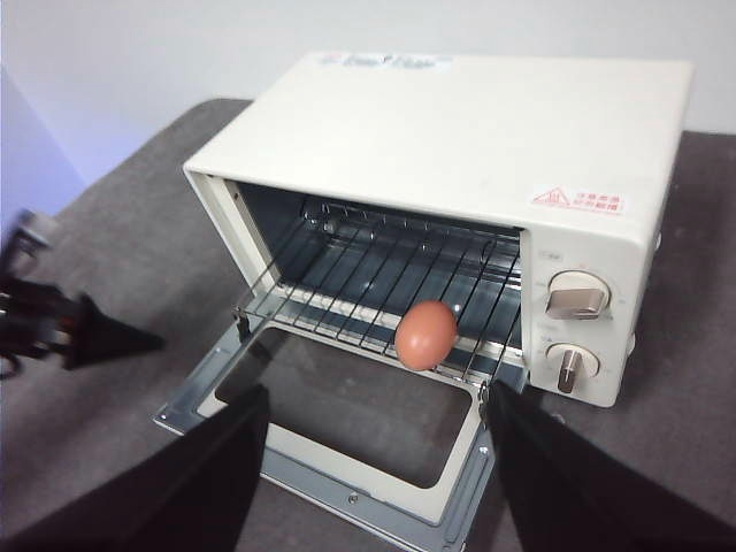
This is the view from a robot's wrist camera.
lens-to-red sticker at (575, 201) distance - 31.2 cm
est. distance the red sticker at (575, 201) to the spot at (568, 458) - 25.4 cm
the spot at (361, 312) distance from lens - 49.0 cm
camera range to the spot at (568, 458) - 8.4 cm
